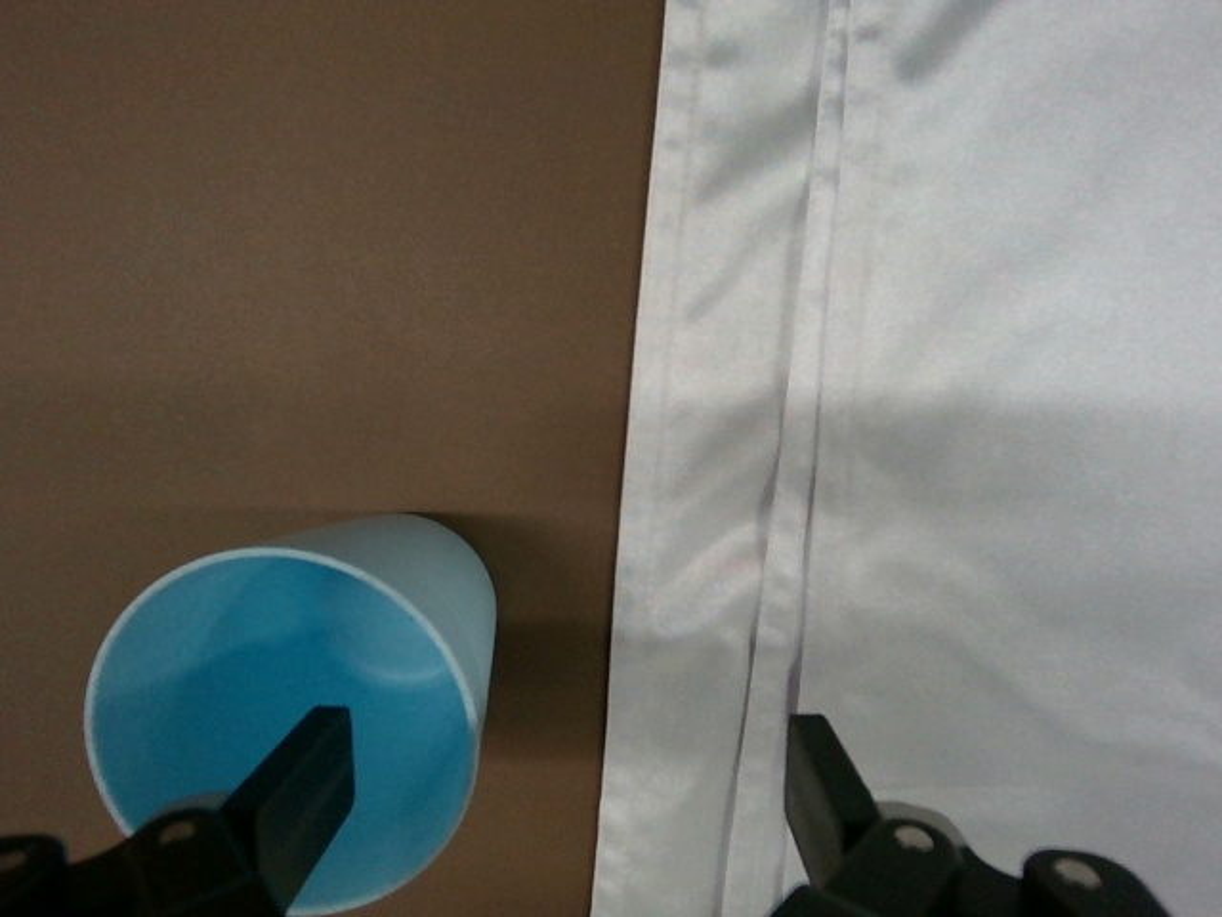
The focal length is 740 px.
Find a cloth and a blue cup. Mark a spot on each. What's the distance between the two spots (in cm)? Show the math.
Cloth: at (923, 472), depth ≈ 21.5 cm
Blue cup: at (367, 616), depth ≈ 22.3 cm
Gap in the image plane ≈ 17.0 cm
Depth gap = 22.3 − 21.5 = 0.8 cm
Distance = √(gap in the image plane² + depth gap²) = √(17.0² + 0.8²) = 17.0 cm
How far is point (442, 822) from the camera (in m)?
0.153
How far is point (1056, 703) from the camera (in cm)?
22.5
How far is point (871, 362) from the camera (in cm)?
21.0
